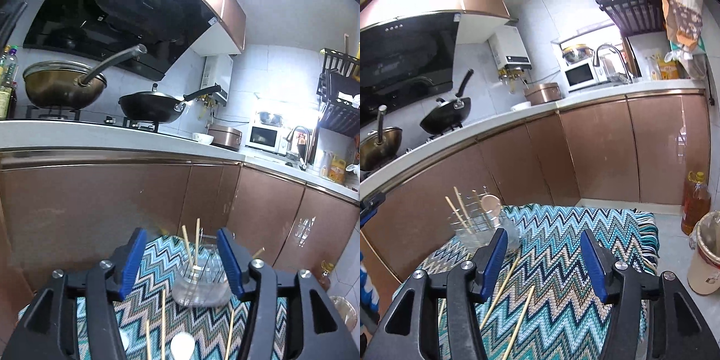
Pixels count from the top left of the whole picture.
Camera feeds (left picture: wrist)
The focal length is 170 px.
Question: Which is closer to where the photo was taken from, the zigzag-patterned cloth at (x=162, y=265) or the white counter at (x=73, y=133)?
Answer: The white counter

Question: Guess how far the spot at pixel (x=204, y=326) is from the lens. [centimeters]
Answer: Approximately 24.8 cm

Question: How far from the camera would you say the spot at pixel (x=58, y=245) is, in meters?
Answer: Approximately 0.279 m

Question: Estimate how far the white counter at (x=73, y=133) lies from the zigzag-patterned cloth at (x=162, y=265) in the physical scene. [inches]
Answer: Approximately 15.5 in

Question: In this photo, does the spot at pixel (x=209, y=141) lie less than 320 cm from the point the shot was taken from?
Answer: Yes

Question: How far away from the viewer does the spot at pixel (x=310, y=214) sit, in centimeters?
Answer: Approximately 79.8 cm

